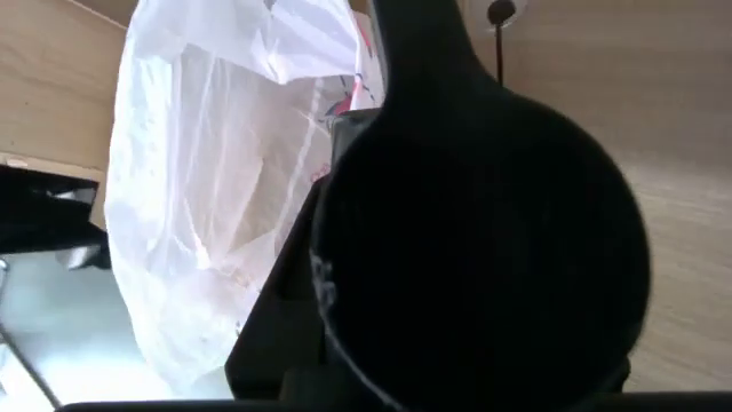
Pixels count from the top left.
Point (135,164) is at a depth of 29.3 centimeters.
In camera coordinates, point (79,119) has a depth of 60.0 centimeters.
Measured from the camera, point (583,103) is 29.7 centimeters away.
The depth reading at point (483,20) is 35.2 centimeters.
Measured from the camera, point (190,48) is 28.8 centimeters away.
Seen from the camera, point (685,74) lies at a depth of 26.8 centimeters.
